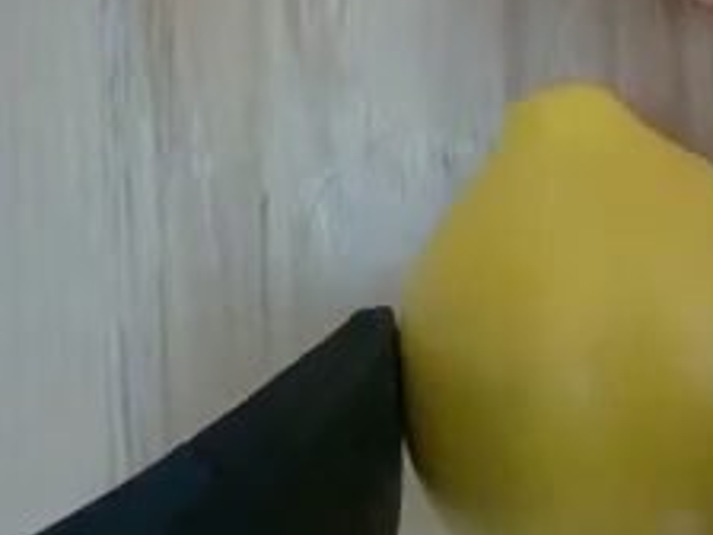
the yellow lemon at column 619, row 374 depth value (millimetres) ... 88
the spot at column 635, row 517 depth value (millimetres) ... 90
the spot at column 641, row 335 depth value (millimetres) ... 88
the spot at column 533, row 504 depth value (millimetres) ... 93
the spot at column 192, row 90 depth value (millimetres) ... 140
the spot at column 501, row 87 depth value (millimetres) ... 129
